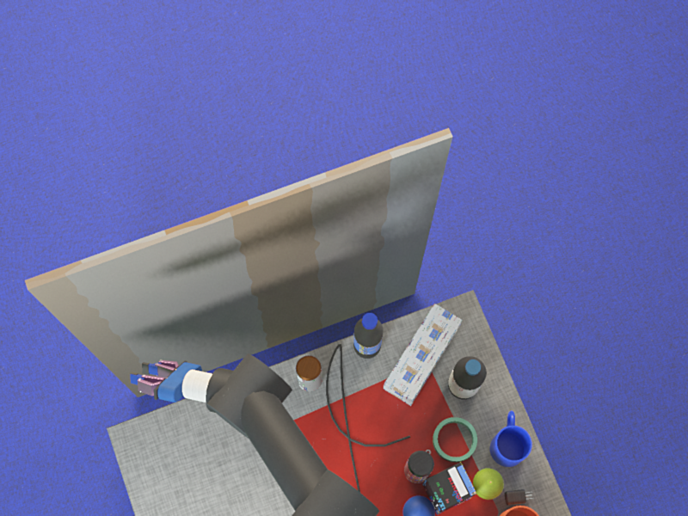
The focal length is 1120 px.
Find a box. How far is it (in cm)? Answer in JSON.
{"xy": [422, 354], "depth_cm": 237.5}
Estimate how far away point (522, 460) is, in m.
2.314
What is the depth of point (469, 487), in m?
2.242
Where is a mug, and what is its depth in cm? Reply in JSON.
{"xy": [511, 444], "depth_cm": 238.4}
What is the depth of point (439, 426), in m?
2.374
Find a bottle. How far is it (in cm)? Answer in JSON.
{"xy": [467, 377], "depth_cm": 226.8}
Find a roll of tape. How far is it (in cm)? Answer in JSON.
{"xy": [467, 426], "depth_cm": 238.2}
